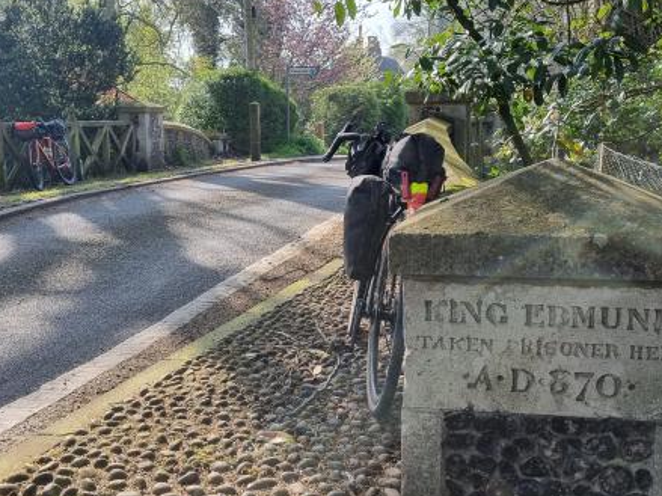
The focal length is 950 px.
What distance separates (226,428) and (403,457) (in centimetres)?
151

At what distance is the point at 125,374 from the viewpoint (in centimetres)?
563

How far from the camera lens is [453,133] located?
1145cm

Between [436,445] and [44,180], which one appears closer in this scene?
[436,445]

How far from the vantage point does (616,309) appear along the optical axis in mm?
2889

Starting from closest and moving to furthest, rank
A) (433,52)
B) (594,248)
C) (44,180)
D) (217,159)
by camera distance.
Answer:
(594,248) < (433,52) < (44,180) < (217,159)

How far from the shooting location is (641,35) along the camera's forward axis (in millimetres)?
7443

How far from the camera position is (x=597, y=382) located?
296 cm

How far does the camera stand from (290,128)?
32.1 metres

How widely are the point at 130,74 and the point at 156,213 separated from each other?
30.4 feet

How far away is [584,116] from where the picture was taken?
7.66 meters

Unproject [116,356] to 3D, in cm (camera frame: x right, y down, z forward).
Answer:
(-137, 70, 608)

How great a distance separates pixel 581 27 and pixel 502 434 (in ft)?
14.7

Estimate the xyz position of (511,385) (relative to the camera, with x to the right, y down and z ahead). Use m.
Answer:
(0.58, 0.44, 3.03)

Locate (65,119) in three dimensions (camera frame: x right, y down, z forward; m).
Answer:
(-5.51, -2.66, 19.74)

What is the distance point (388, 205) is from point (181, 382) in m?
1.59

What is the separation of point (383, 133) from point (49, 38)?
16.2 m

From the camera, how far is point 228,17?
138 ft

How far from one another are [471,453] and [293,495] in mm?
873

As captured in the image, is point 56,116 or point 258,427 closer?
point 258,427

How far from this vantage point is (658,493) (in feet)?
9.75

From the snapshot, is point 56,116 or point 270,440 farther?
point 56,116

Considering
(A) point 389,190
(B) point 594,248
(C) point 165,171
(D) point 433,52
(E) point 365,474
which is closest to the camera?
(B) point 594,248
